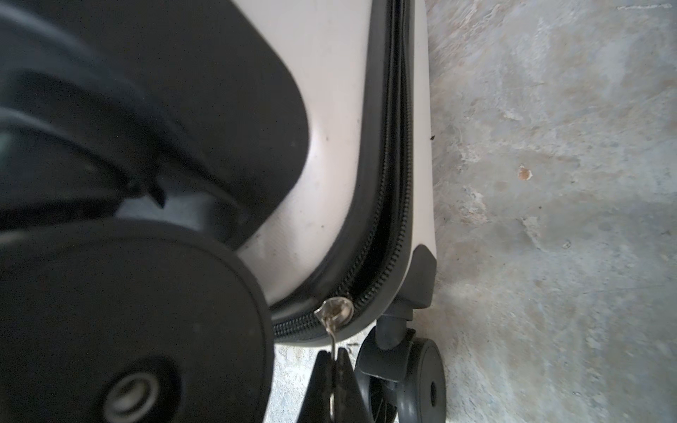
Measure the spot at pixel (525, 114) to the spot at pixel (566, 88), straight line. (Unit: inches) -> Roughly 1.0 inches.
How far is the spot at pixel (462, 258) located from the spot at pixel (517, 300)? (Unit: inches) -> Estimated: 1.6 inches.
From the spot at pixel (592, 319), how far is the spot at pixel (514, 100)? (Unit: inches) -> Estimated: 6.3 inches.
Report the depth value at the spot at pixel (566, 88). (Unit: inches) -> About 7.0 inches.
